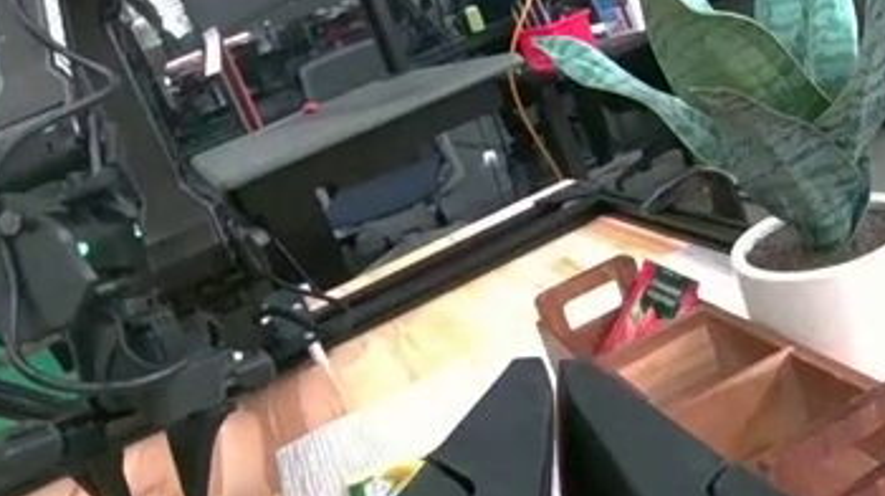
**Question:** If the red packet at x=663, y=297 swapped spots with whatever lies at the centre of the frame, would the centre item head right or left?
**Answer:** right

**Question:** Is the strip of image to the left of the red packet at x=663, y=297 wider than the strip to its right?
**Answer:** yes

